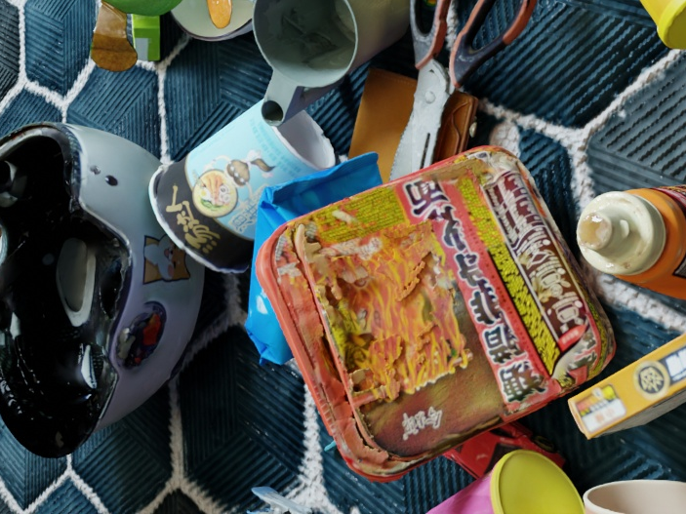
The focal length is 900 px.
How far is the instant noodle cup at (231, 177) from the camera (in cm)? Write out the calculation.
Edge pixels: (306, 112), (187, 254)
Real span ≈ 14.8 cm
Span in pixels = √((306 − 187)² + (254 − 112)²) = 185 px
Depth = focal length × real span / span in pixels = 900 × 14.8 / 185 = 72.0 cm
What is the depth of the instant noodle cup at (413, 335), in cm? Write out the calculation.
Edge pixels: (301, 372), (565, 240)
Real span ≈ 18.5 cm
Span in pixels = √((565 − 301)² + (372 − 240)²) = 295 px
Depth = focal length × real span / span in pixels = 900 × 18.5 / 295 = 56.4 cm
